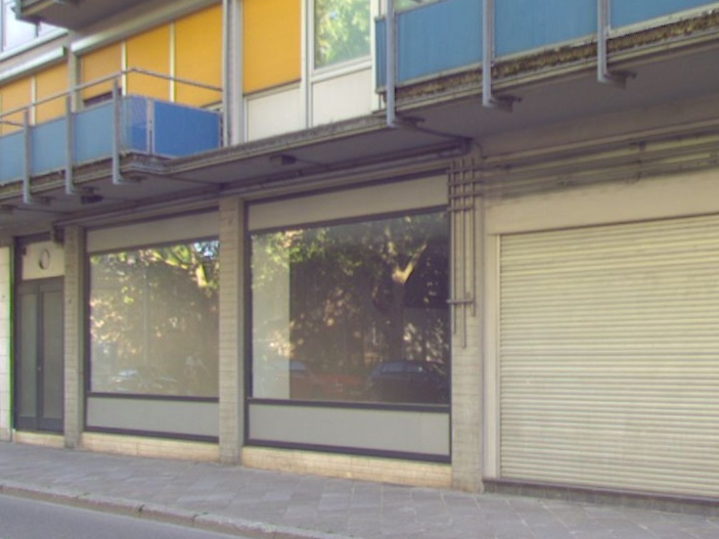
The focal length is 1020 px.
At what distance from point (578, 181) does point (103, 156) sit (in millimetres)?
6247

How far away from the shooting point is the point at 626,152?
368 inches

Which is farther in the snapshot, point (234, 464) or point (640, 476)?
point (234, 464)

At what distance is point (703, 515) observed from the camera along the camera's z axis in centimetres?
851

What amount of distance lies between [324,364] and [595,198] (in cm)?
1066

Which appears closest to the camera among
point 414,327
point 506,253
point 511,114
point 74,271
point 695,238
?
point 695,238

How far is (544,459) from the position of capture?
986cm

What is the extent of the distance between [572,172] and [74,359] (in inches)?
367

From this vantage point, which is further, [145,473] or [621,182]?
[145,473]

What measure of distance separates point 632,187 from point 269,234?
17.2 feet

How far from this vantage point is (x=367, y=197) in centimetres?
1175

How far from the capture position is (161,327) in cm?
1710

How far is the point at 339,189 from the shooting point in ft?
39.7

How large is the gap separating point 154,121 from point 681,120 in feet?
21.9

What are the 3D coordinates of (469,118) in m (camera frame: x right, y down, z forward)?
(1.05, -1.37, 9.61)

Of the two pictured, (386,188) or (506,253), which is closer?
(506,253)

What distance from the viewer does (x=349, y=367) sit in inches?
789

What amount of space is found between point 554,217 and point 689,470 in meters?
2.70

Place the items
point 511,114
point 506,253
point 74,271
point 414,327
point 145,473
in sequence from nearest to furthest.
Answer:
point 511,114 < point 506,253 < point 145,473 < point 74,271 < point 414,327

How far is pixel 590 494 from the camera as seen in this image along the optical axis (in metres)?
9.33

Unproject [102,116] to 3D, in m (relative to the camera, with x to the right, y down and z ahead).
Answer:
(-3.16, -1.84, 13.09)

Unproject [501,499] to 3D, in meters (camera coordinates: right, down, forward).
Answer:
(1.42, 2.21, 9.92)

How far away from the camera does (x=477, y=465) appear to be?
10.2m
